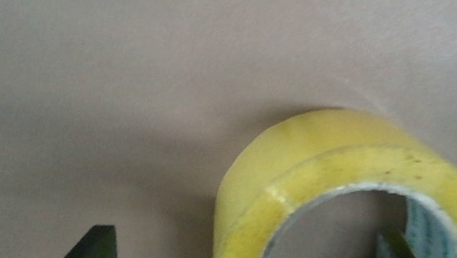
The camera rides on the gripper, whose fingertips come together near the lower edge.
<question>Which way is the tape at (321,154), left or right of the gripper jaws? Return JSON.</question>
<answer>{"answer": "right"}</answer>
